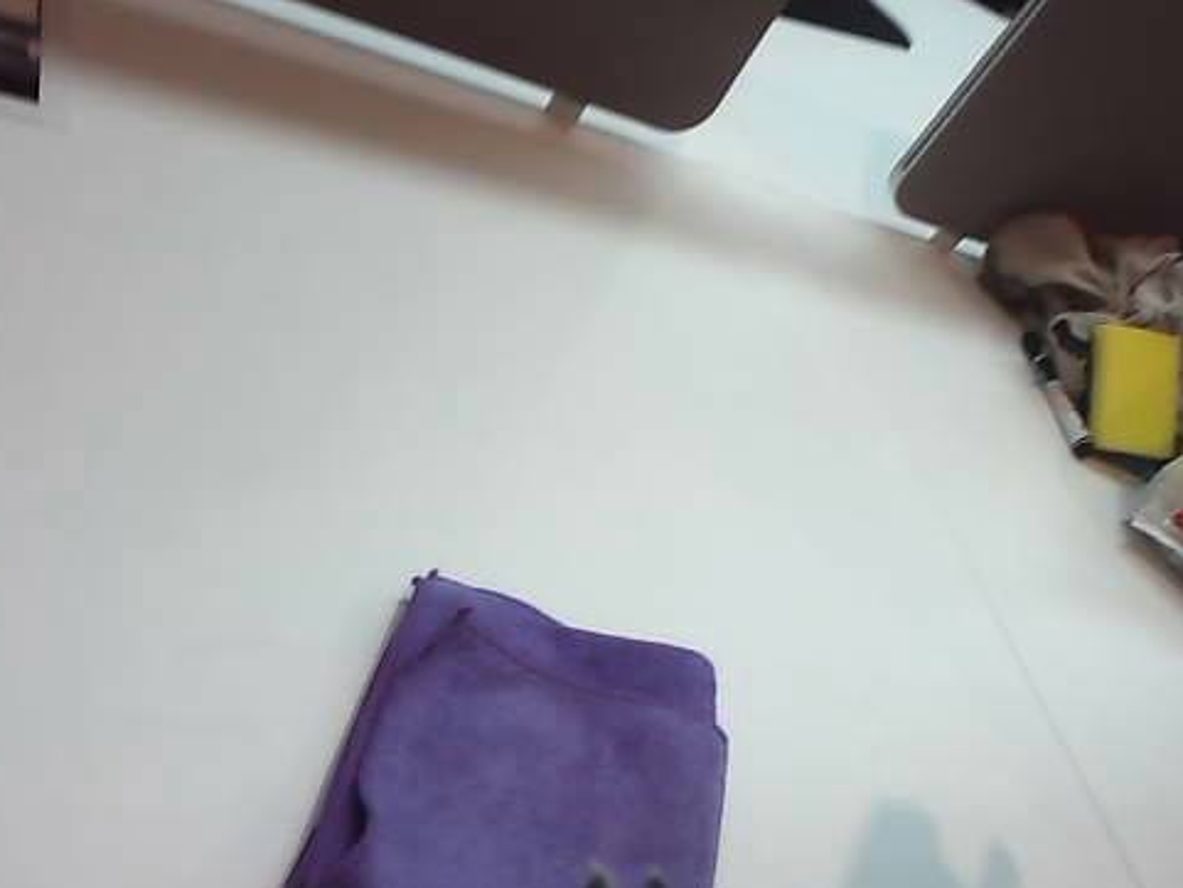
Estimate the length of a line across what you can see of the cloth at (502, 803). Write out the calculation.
True size: about 14.9 cm
Edge pixels: (338, 753), (714, 868)
Apparent size = sqrt((714 - 338)^2 + (868 - 753)^2) = 393 px
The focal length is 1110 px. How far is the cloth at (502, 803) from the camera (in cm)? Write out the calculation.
Depth = focal length * true size / apparent size = 1110 * 14.9 / 393 = 42.1 cm
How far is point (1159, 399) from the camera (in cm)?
92.2
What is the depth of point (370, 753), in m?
0.394
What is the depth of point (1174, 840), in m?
0.648
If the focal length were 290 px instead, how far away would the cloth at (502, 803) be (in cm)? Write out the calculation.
Depth = focal length * true size / apparent size = 290 * 14.9 / 393 = 11.0 cm
